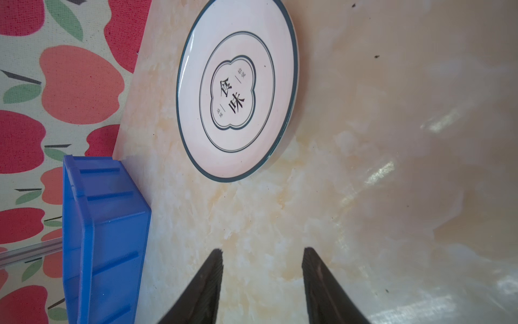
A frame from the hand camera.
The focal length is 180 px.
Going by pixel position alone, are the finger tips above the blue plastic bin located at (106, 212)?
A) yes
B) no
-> B
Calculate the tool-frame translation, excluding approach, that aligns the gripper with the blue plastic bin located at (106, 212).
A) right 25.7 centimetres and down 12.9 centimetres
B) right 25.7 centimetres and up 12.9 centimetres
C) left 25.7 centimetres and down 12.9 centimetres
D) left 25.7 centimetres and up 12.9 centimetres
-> C
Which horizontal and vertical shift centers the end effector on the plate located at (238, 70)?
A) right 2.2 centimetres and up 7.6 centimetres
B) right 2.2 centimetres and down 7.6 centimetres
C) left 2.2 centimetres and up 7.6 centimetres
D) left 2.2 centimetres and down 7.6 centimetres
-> C
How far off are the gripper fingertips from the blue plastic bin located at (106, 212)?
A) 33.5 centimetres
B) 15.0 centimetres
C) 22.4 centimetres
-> A
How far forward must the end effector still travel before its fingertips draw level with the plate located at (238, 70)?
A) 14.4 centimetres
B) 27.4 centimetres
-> A
